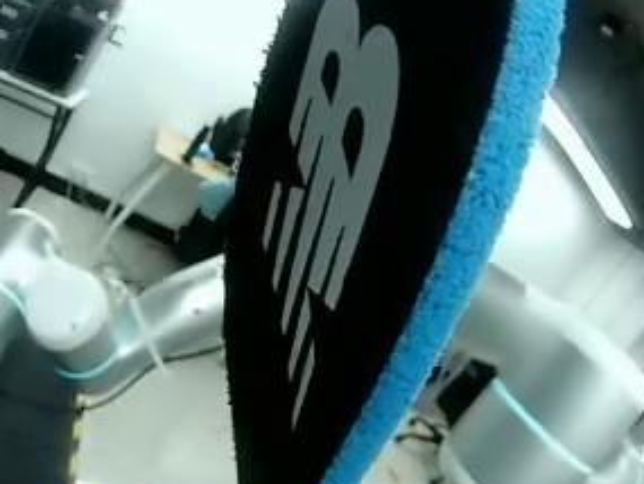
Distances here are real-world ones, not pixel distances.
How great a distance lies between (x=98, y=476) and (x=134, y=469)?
0.532 feet

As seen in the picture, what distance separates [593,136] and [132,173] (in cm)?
338.1

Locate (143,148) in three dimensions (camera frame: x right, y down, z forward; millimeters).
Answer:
(-1103, -631, 2846)

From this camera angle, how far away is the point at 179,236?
312.8 centimetres

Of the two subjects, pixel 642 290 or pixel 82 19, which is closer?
pixel 82 19

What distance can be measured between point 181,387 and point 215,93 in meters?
1.779

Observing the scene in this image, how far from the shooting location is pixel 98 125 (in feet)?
8.838

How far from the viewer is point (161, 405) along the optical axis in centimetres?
187.9

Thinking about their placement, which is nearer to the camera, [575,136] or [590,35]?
[590,35]

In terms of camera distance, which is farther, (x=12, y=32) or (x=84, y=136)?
(x=84, y=136)

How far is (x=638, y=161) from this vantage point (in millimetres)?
3433

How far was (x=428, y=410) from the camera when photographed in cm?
363.4

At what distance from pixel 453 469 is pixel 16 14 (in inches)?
107.97

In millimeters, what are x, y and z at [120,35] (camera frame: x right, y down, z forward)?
(-1149, -1302, 2507)

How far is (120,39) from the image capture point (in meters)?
2.519

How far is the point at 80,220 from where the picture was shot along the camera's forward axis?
9.033 feet

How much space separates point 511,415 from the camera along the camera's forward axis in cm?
33.1

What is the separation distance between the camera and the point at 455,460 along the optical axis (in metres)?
0.345

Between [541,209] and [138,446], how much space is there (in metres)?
3.801

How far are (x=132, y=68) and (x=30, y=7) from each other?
2.544 feet

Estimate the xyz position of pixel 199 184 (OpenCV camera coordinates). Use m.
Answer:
(-0.801, -0.403, 3.114)

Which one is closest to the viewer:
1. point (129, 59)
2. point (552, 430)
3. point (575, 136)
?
point (552, 430)

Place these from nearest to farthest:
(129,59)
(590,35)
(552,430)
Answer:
1. (552,430)
2. (129,59)
3. (590,35)
